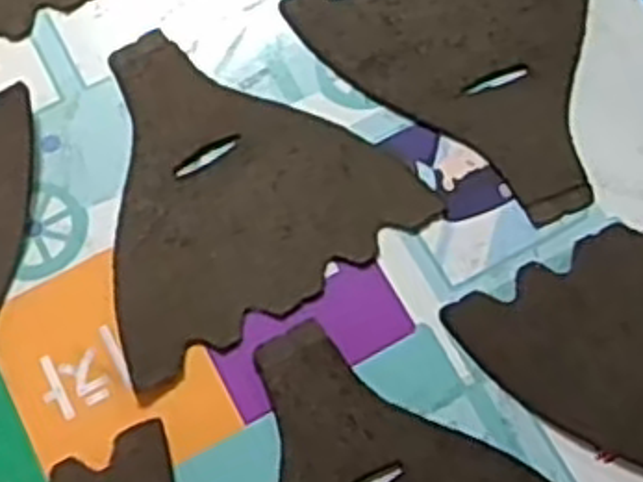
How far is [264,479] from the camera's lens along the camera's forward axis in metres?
0.372

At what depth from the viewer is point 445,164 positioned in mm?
414

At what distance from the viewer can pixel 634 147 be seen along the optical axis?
41.6 cm

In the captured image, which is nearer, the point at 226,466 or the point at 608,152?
the point at 226,466

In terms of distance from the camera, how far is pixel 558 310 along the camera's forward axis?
390 millimetres

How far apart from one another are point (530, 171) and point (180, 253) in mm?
140

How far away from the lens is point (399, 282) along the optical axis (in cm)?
39.7

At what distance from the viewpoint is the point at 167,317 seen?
0.393 meters

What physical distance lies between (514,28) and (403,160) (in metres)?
0.076

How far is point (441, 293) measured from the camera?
0.395m

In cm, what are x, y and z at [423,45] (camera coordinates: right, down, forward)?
(4.2, -8.1, 42.9)

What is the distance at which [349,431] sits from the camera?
1.237 feet

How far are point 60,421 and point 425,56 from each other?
0.202 m

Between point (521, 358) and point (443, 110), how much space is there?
0.343 feet

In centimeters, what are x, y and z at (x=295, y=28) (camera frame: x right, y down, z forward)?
(-1.1, -8.9, 43.4)

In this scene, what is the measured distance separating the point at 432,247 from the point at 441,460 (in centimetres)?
8.0

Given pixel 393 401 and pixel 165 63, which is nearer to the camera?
pixel 393 401

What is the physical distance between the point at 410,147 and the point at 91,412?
15.9 centimetres

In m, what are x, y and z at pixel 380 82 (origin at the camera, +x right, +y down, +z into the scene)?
(0.024, -0.065, 0.424)

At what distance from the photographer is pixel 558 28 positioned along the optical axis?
430 mm
